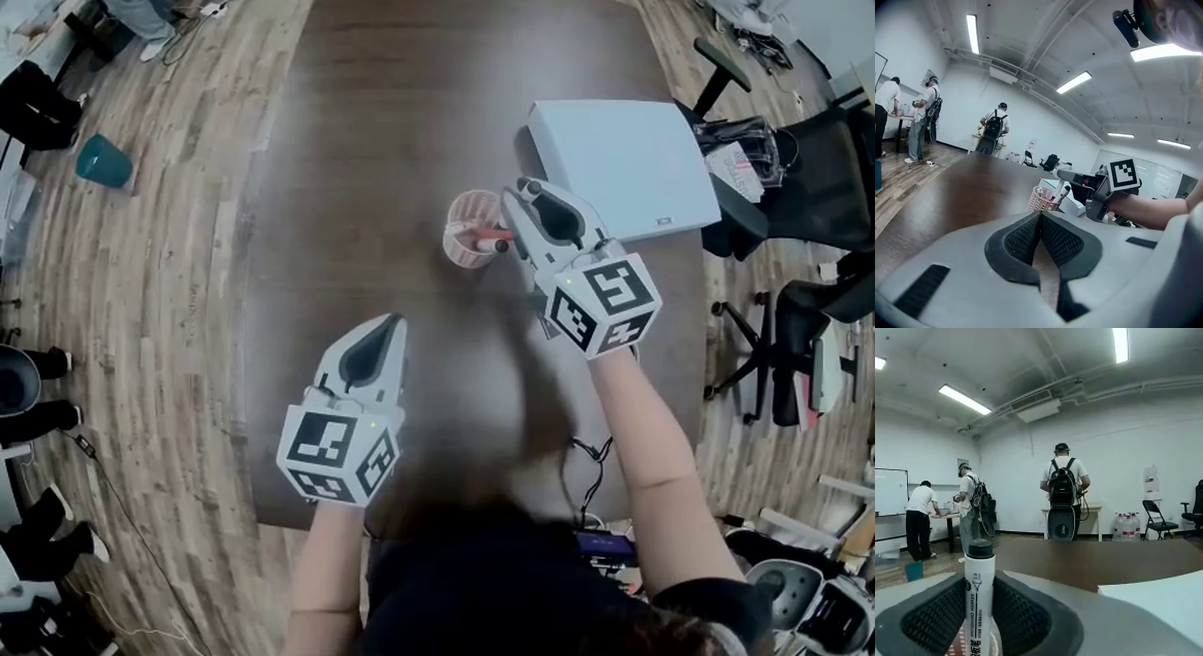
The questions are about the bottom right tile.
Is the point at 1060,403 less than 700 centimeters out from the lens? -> yes
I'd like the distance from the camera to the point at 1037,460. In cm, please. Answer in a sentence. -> The point at 1037,460 sits 385.6 centimeters from the camera.
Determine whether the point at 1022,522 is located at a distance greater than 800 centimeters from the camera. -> no
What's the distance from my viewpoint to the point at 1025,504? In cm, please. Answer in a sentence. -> Seen from the camera, the point at 1025,504 lies at a depth of 399.0 centimeters.
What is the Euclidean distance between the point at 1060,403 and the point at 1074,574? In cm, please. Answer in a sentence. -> The point at 1060,403 and the point at 1074,574 are 344.2 centimeters apart.
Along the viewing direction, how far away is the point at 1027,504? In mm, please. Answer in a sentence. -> Measured from the camera, the point at 1027,504 is 3972 millimeters away.
